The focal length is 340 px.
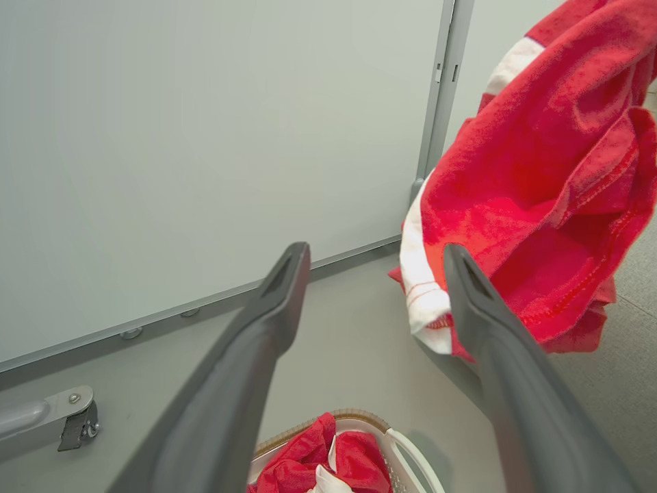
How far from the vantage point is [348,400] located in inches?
23.43

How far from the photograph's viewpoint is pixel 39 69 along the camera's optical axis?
404 millimetres

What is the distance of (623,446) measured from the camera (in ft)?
1.13

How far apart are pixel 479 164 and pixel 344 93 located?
51.9 centimetres

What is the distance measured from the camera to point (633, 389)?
327 millimetres

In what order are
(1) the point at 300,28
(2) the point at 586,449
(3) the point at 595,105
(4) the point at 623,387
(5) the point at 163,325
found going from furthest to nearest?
1. (5) the point at 163,325
2. (1) the point at 300,28
3. (4) the point at 623,387
4. (3) the point at 595,105
5. (2) the point at 586,449

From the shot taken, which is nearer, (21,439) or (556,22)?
(556,22)

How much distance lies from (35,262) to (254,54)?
0.44 m

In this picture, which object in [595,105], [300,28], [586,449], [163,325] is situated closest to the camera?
[586,449]

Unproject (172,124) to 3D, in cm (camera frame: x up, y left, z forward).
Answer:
(18.0, 22.7, 50.4)

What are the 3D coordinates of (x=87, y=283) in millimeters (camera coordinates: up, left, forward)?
(-59, 385, 571)

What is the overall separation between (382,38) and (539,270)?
58.3 cm

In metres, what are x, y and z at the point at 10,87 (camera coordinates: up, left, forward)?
(0.185, 0.371, 0.401)

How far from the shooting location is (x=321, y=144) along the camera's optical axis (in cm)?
63.6

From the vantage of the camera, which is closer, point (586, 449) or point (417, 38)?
point (586, 449)

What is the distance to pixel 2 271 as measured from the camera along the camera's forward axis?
0.50 m

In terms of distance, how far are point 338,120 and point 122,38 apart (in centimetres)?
34.5

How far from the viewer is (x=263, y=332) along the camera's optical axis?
77 millimetres

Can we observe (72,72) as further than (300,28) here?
No

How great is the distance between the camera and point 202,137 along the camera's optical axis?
1.747 ft

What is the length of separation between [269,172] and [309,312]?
32.8 cm

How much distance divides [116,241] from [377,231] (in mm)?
540

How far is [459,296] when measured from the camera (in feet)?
0.29
